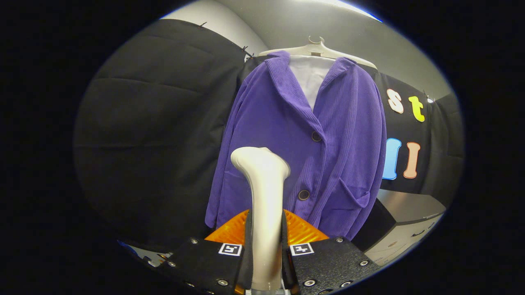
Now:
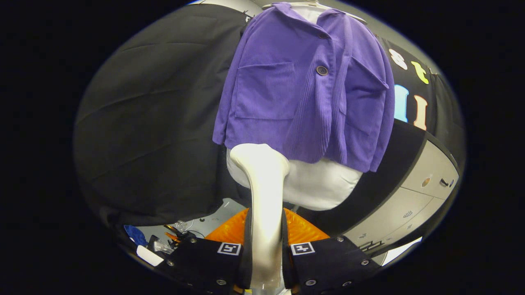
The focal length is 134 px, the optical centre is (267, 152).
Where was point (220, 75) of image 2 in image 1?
[213, 133]
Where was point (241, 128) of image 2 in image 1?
hidden
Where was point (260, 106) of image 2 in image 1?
hidden
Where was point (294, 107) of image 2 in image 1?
hidden
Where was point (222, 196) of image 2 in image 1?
hidden
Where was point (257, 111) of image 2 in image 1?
hidden
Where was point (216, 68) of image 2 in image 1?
[210, 124]
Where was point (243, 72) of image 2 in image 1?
[230, 176]
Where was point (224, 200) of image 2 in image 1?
hidden
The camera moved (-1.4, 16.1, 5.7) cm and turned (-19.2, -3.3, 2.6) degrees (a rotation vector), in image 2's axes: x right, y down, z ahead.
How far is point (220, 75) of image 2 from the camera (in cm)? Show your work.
In image 1: (213, 133)
Lens distortion: too large to triangulate
Depth by eye ≈ 65.5 cm
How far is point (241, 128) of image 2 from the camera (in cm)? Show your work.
In image 1: hidden, so can't triangulate
Depth by eye ≈ 27.2 cm
